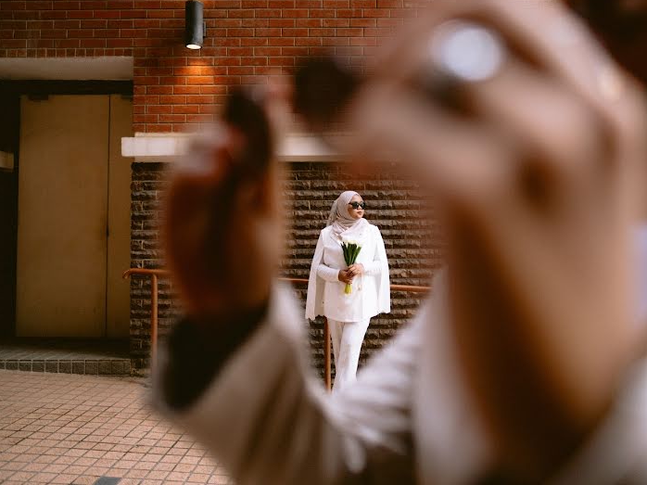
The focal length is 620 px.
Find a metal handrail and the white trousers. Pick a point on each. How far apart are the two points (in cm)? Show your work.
Metal handrail: at (325, 329), depth ≈ 410.1 cm
White trousers: at (347, 349), depth ≈ 427.4 cm
Gap across the image ≈ 21.6 cm
Depth gap = 427.4 − 410.1 = 17.3 cm
Total distance = √(gap across the image² + depth gap²) = √(21.6² + 17.3²) = 27.7 cm
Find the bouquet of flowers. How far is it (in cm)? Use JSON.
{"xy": [349, 257], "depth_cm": 427.2}
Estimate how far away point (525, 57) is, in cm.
96.6
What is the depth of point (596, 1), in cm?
109.2
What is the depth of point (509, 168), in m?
0.949
